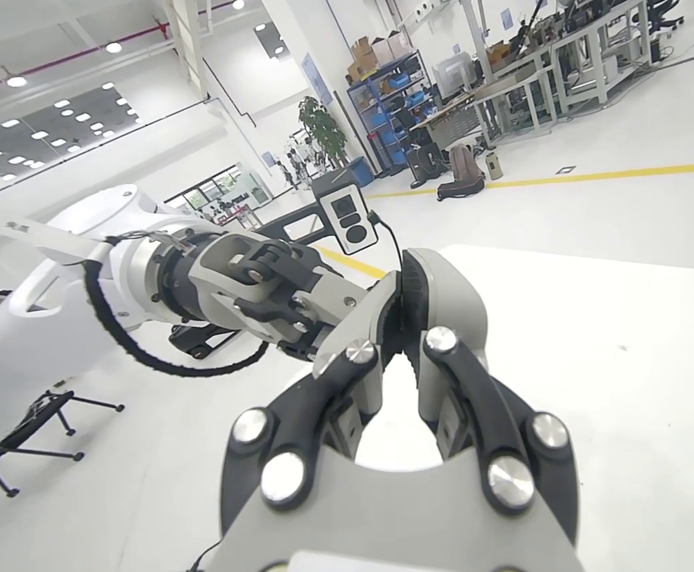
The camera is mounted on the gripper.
Out of the point at 298,148 and the point at 662,409, the one further from the camera is the point at 298,148.
The point at 610,116 and the point at 397,222 sit about 2.32m from each other.
The scene depth at the point at 624,127 is 2.09m.
Relative to the camera, the point at 588,167 sits at a depth of 1.95m.
